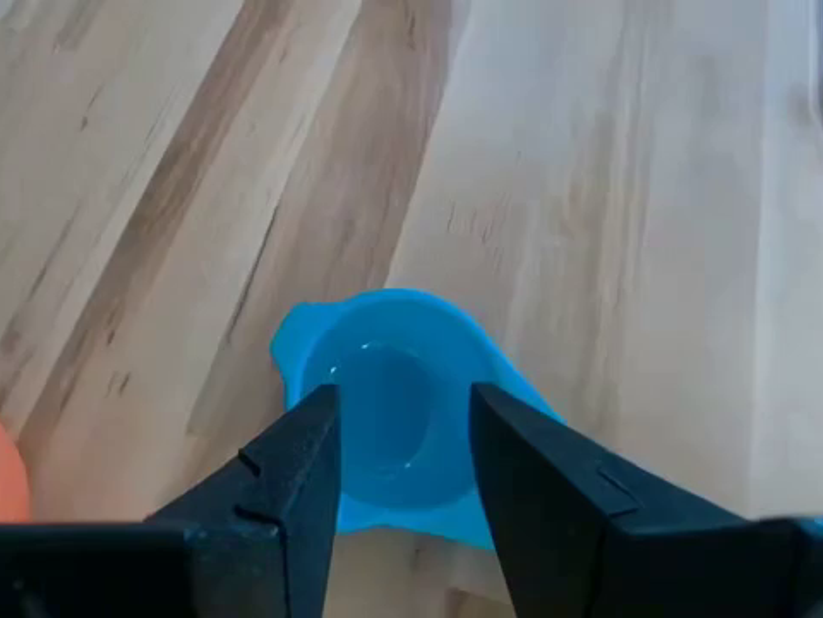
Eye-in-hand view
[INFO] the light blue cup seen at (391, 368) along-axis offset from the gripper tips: 6 cm
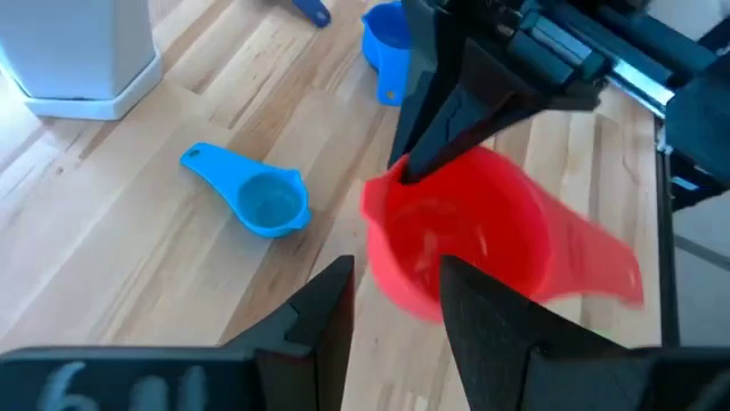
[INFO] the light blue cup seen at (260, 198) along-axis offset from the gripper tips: 22 cm
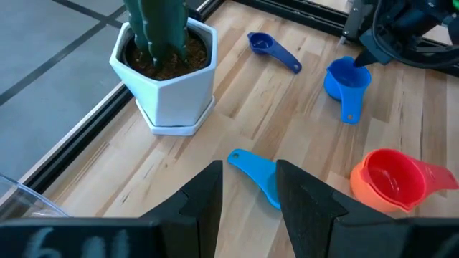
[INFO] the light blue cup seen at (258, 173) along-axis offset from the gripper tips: 20 cm
